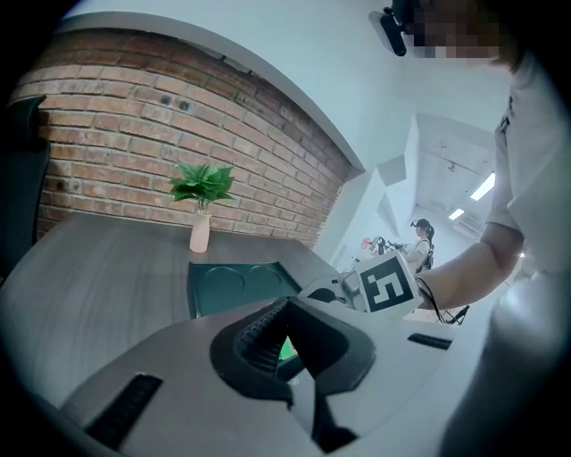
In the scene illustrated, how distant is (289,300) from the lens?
0.332ft

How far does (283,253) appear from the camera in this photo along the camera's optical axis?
64.7 centimetres

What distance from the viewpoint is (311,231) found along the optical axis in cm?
100.3

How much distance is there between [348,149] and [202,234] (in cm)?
84.9

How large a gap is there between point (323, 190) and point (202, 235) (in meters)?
0.774

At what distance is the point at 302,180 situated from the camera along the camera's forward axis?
0.739 m

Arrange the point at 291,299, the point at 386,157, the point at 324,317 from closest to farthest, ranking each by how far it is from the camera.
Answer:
the point at 324,317 < the point at 291,299 < the point at 386,157

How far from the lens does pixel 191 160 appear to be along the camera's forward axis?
39.9 cm

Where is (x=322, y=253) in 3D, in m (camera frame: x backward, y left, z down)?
(-1.051, -0.299, 0.198)

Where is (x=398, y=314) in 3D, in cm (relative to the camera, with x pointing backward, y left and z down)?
(-10.0, -11.6, 8.8)

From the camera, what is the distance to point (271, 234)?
0.784 meters

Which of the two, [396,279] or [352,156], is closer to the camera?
[396,279]

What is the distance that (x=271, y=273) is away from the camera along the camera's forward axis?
1.144ft

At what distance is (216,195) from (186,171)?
94mm

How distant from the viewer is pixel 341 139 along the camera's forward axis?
61.7 centimetres

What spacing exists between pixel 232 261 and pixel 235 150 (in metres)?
0.429

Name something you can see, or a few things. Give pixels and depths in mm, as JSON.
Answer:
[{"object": "pink vase", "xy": [200, 234], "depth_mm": 375}, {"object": "teal lid", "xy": [235, 285], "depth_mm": 258}]

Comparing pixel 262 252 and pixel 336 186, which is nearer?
pixel 262 252
